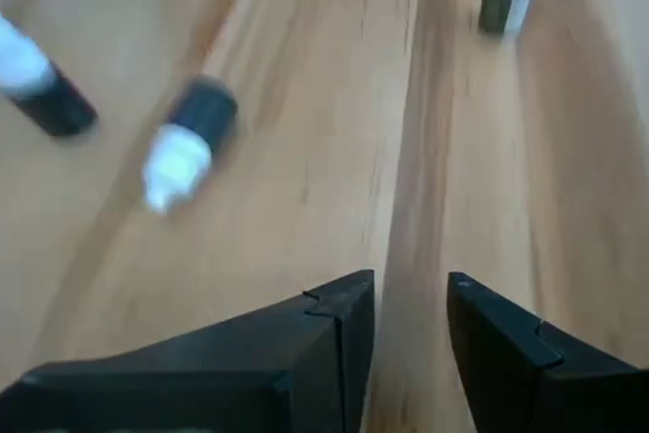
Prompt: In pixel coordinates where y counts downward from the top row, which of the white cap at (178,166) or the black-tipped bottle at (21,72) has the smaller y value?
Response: The black-tipped bottle

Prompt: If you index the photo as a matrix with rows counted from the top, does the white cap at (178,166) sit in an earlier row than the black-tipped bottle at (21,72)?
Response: No

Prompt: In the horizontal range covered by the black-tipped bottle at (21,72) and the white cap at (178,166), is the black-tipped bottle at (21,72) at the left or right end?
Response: Left

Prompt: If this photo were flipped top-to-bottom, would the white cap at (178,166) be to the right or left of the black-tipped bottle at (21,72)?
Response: Right

